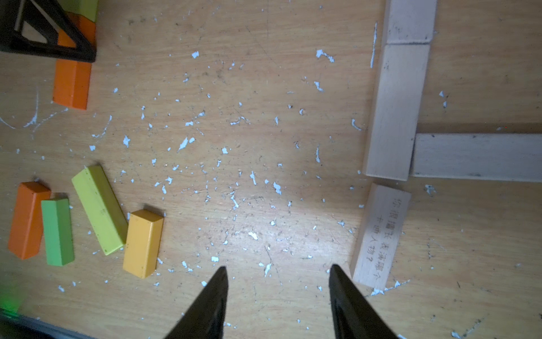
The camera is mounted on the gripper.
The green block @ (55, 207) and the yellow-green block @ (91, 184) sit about 6.7 centimetres from each other.
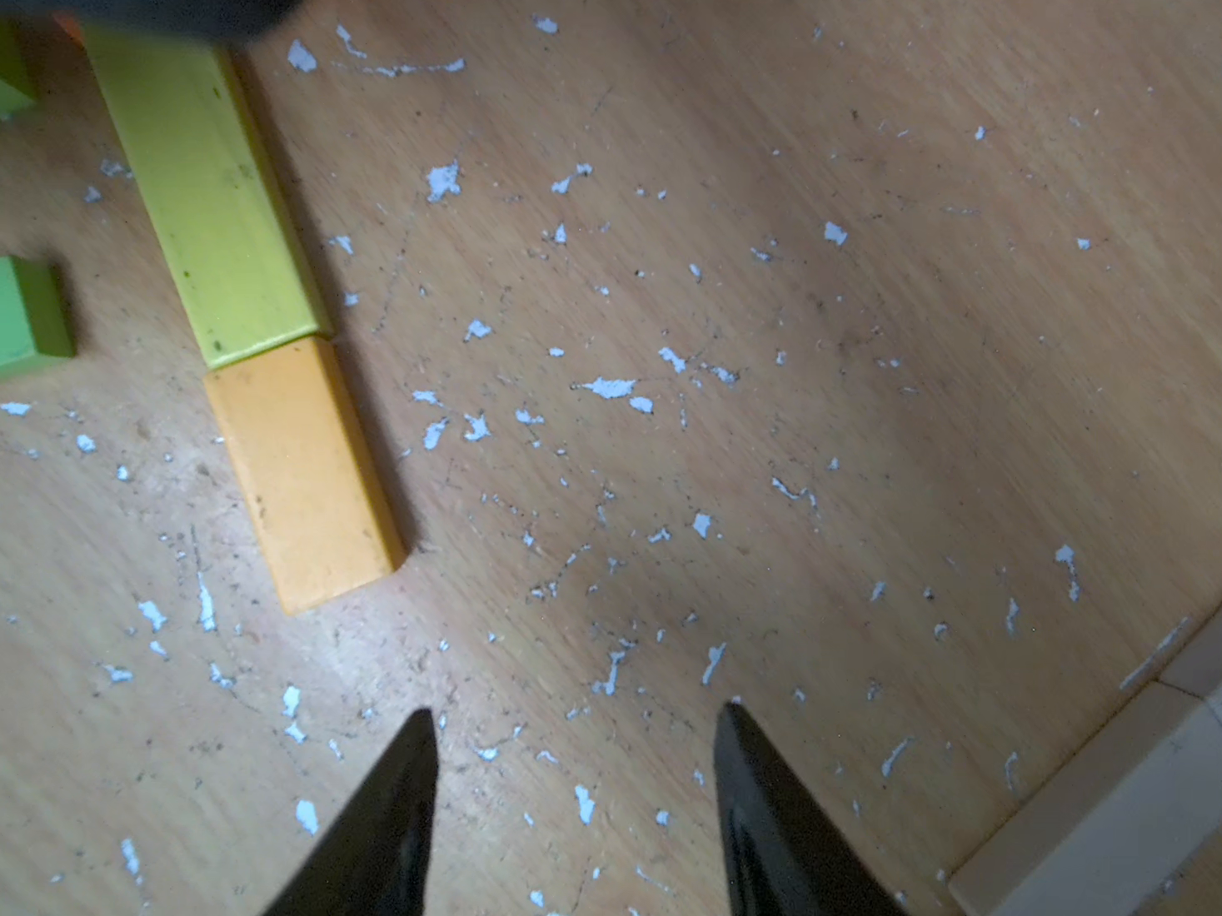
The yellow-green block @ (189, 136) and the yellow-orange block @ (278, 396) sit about 6.5 centimetres from each other.
